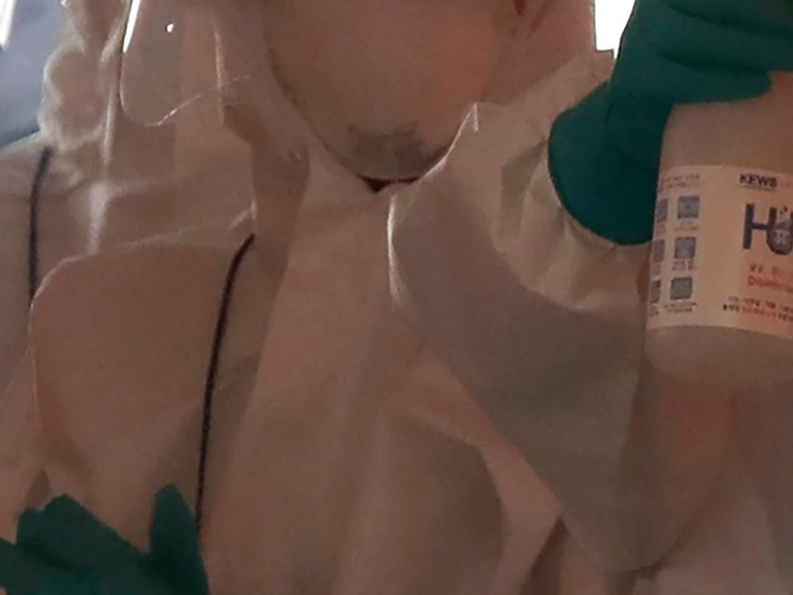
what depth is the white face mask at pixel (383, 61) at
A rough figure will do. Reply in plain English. Depth: 1.8 m.
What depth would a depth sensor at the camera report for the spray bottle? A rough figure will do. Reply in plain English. Close to 1.4 m.
